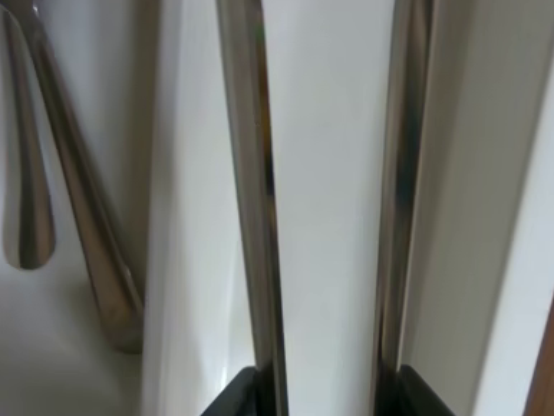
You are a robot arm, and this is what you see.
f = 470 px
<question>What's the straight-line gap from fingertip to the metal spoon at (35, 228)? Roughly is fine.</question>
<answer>Approx. 5 inches</answer>
